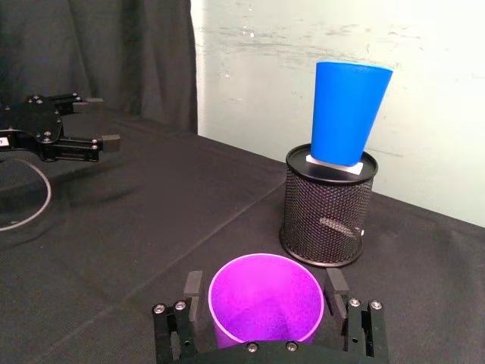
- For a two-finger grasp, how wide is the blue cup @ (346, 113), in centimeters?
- approx. 5.1cm
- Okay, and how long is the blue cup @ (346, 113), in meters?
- approx. 0.087m
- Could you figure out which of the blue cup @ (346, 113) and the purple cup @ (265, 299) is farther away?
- the blue cup
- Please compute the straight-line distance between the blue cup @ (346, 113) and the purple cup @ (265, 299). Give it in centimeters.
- approx. 15.8cm
